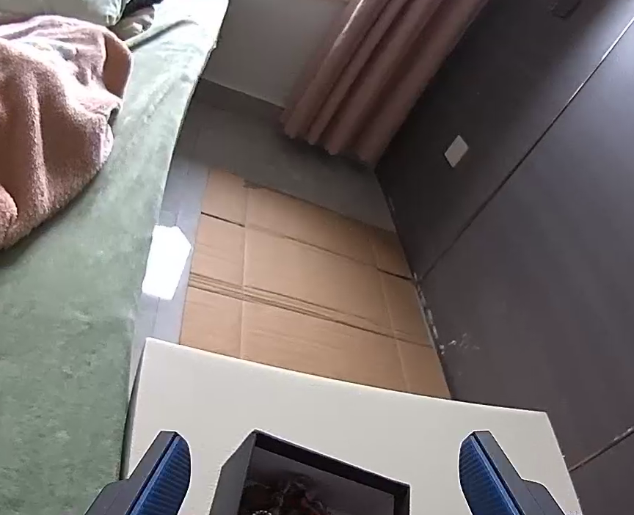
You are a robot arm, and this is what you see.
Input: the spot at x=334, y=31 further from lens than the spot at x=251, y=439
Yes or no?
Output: yes
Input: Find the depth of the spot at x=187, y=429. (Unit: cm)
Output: 26
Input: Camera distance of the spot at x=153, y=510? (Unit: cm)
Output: 8
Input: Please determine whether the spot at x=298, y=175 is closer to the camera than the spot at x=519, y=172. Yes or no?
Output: no
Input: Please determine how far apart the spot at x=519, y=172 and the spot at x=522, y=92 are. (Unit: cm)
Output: 27
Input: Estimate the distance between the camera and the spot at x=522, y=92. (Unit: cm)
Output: 115
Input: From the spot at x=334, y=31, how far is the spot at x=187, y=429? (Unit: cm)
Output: 147
